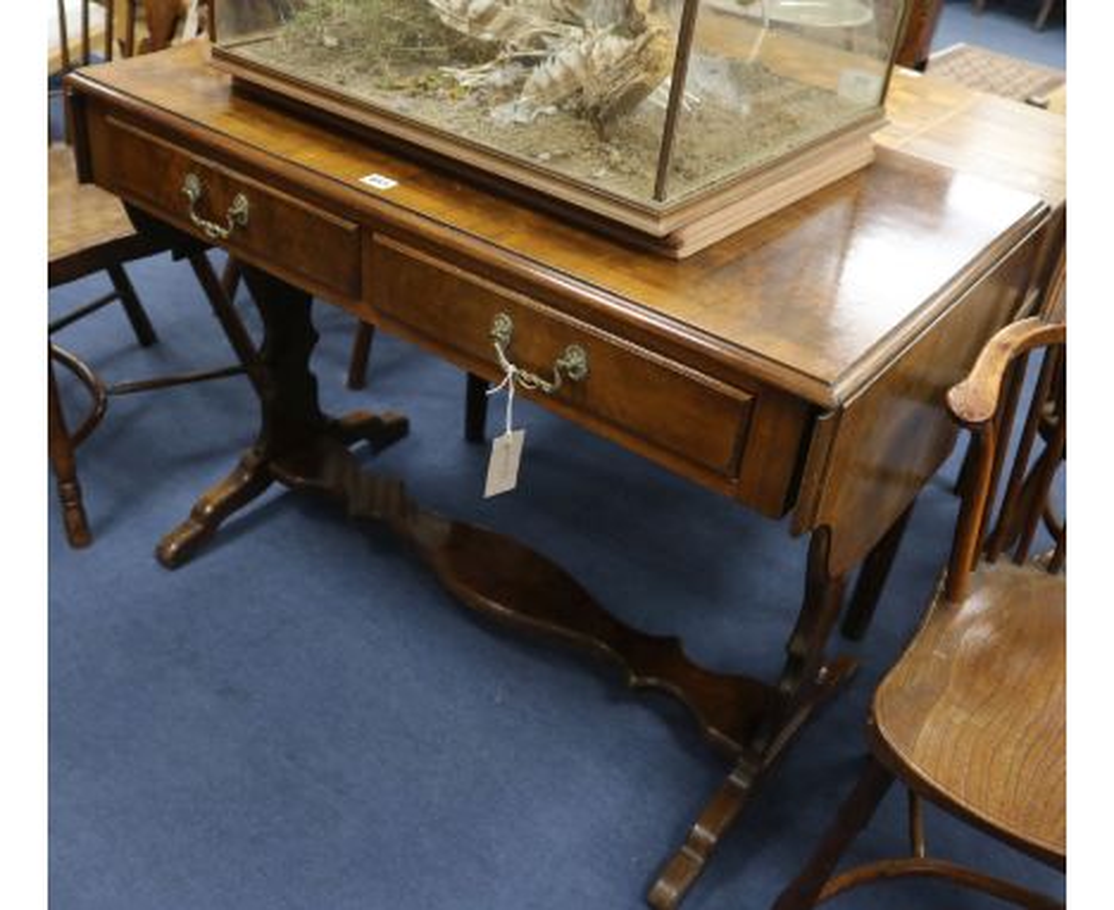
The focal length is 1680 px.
[request] Give the depth of the wooden table top at (720, 294) relative to the camera.
[reply] The distance from the camera to the wooden table top at (720, 294) is 1.64 m.
[request] From the camera, how far is the table drawer at (536, 346)?
[reply] The estimated depth of the table drawer at (536, 346) from the camera is 1.69 m.
[request] Range to the wooden case base?
[reply] The camera is separated from the wooden case base by 1.70 m.
[request] Is pixel (698, 318) farther from the camera than pixel (139, 661), or is it the other way around?
[reply] Depth comparison of pixel (698, 318) and pixel (139, 661): the farther is pixel (139, 661).
[request] Find the distance between the chair seat at (989, 706) and the camera.
[reply] The camera is separated from the chair seat at (989, 706) by 1.67 m.
[request] In this picture, how far from the camera is pixel (372, 718)?
[reply] From the viewpoint of this photo, pixel (372, 718) is 2.16 m away.
[request] Please tell me the depth of the white paper tag at (505, 463) as seen from the camera.
[reply] Looking through the camera, the white paper tag at (505, 463) is about 1.77 m away.
